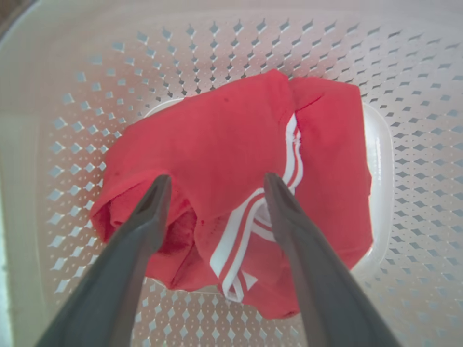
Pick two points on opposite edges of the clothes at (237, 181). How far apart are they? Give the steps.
Real size ≈ 18.6 cm
Opposite edges: (111, 147), (370, 218)
Apparent size = √((370 - 111)² + (218 - 147)²) = 269 px
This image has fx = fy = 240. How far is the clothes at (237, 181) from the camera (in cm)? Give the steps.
Depth = focal length · real size / apparent size = 240 · 18.6 / 269 = 16.6 cm
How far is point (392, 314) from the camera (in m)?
0.20
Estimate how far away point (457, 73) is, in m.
0.14
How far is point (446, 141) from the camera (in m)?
0.18
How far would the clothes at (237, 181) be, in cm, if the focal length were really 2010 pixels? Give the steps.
Depth = focal length · real size / apparent size = 2010 · 18.6 / 269 = 139.0 cm
